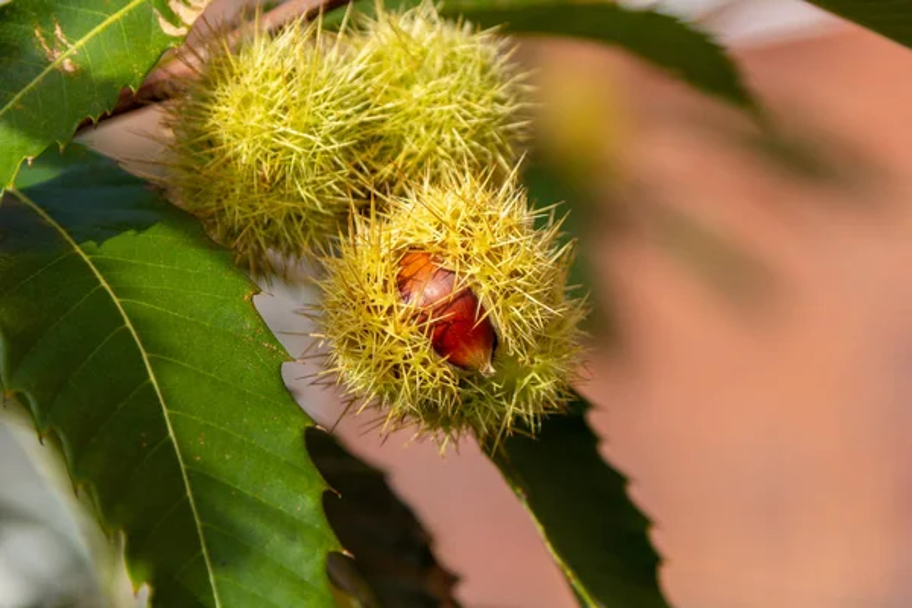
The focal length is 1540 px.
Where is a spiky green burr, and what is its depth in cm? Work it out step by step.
Pixel: (497, 285)
Edges: (400, 196), (509, 430)
Apparent size = √((509 - 400)² + (430 - 196)²) = 258 px
True size ≈ 5.1 cm
Distance from the camera = focal length · true size / apparent size = 1540 · 5.1 / 258 = 30.4 cm
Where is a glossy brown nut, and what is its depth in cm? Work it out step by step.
Pixel: (447, 312)
Edges: (405, 254), (491, 373)
Apparent size = √((491 - 405)² + (373 - 254)²) = 147 px
True size ≈ 2.8 cm
Distance from the camera = focal length · true size / apparent size = 1540 · 2.8 / 147 = 29.3 cm
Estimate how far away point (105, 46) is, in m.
0.292
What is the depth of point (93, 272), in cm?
29.8
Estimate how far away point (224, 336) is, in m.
0.294
